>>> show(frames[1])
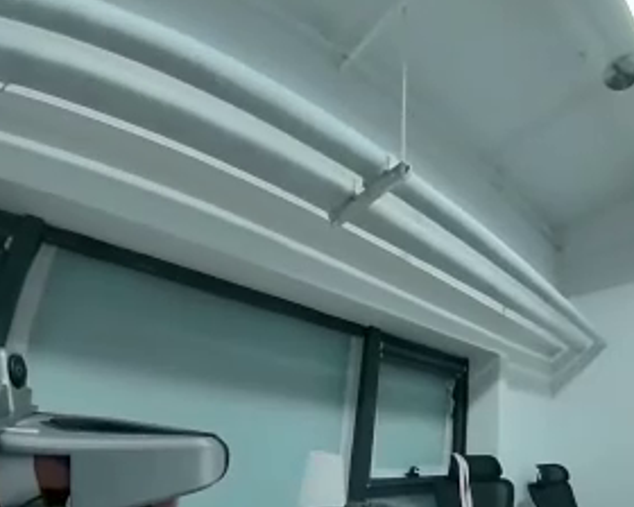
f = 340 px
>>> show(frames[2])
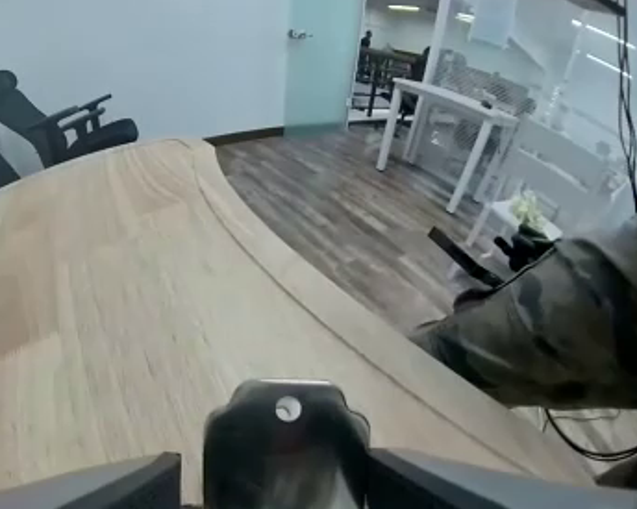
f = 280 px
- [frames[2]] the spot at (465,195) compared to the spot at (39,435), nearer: spot at (39,435)
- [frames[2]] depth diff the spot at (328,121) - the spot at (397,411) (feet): 10
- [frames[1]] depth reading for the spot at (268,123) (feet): 3
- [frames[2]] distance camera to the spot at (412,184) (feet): 8
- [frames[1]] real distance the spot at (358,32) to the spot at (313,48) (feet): 1
